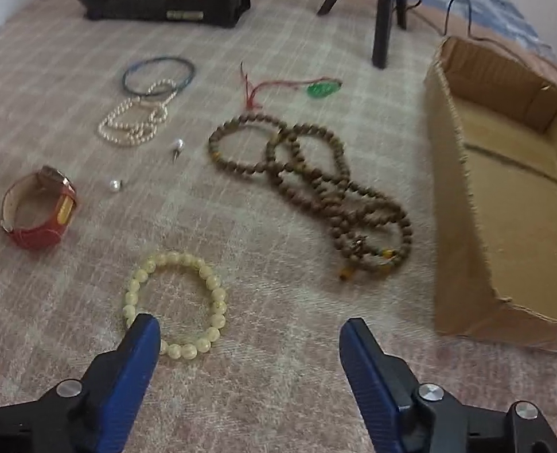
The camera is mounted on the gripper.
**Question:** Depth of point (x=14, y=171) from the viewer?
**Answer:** The camera is separated from point (x=14, y=171) by 0.23 m.

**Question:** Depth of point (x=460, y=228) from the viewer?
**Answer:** The camera is separated from point (x=460, y=228) by 0.17 m.

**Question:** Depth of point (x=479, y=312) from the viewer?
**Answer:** The camera is separated from point (x=479, y=312) by 0.14 m.

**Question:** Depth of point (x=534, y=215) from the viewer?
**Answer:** The camera is separated from point (x=534, y=215) by 0.24 m.

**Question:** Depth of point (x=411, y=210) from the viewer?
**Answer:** The camera is separated from point (x=411, y=210) by 0.23 m.

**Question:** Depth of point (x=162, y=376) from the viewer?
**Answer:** The camera is separated from point (x=162, y=376) by 0.16 m.

